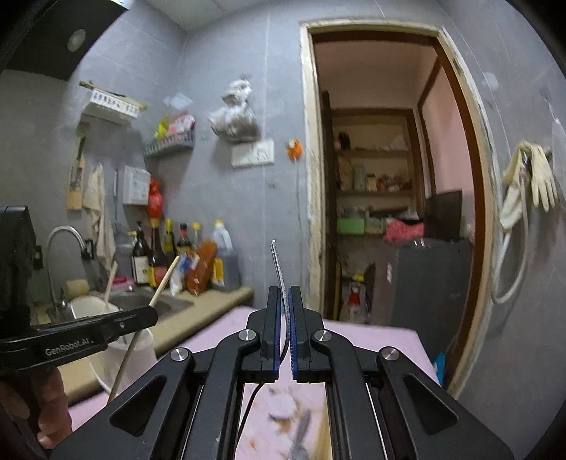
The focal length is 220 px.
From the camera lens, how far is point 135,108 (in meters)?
0.629

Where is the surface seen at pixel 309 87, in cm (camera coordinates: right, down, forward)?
(11.1, -58.2, 70.1)

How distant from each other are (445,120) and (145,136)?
181.9 centimetres

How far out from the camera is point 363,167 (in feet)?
6.179

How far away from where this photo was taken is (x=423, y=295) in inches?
36.31

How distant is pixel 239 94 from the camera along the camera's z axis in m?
0.689

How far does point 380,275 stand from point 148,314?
133.5cm

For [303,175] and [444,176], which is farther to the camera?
[444,176]

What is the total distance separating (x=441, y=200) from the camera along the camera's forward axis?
1089 mm

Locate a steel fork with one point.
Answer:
(278, 265)

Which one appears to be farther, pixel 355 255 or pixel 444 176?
pixel 355 255

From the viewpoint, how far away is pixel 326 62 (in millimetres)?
1434

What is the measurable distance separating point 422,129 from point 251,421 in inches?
85.69

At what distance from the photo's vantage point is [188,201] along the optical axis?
88.6cm

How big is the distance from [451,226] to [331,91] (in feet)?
5.520

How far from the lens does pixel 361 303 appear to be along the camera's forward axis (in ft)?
5.219

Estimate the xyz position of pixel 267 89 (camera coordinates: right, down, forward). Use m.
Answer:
(-0.052, -0.599, 0.742)

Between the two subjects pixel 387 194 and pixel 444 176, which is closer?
pixel 444 176
